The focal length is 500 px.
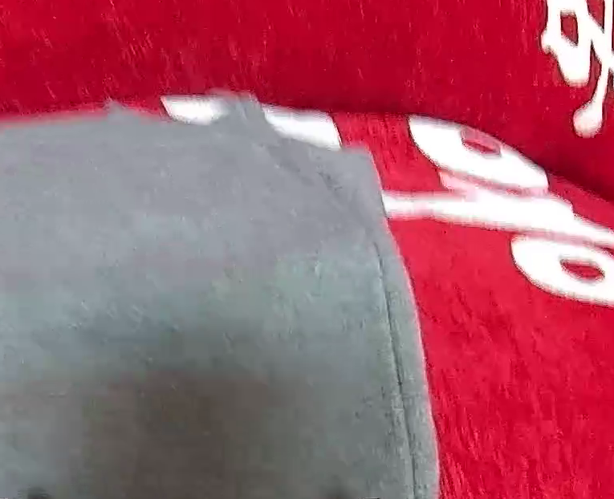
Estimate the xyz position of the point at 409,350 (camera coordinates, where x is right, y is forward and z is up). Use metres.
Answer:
(0.036, 0.164, -0.032)

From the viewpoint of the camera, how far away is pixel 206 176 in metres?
0.251

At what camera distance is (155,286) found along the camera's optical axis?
0.167 meters

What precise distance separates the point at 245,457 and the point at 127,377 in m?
0.046

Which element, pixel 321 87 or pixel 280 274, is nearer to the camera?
pixel 280 274

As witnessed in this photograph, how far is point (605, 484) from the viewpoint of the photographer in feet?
0.514

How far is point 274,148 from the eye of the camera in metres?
0.297

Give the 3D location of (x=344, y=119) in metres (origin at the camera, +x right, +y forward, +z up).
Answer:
(0.031, 0.358, 0.097)

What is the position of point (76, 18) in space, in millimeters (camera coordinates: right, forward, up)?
(-145, 296, 173)

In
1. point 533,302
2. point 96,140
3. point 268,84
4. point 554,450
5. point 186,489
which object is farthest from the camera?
point 268,84

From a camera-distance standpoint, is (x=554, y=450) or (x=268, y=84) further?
(x=268, y=84)

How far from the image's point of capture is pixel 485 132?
384mm

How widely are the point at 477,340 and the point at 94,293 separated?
0.511ft

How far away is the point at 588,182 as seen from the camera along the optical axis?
0.411 meters

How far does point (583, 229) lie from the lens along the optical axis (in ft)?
1.098

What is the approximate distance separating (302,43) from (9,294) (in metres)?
0.260

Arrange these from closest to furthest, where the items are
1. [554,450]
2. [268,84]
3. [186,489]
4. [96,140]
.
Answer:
[186,489]
[554,450]
[96,140]
[268,84]

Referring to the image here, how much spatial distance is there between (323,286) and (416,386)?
48mm

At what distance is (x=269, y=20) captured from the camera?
318 mm

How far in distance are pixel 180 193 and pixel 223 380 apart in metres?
0.114

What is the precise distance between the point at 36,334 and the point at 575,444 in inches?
8.27

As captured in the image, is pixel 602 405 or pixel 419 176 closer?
pixel 602 405

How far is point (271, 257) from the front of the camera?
183mm
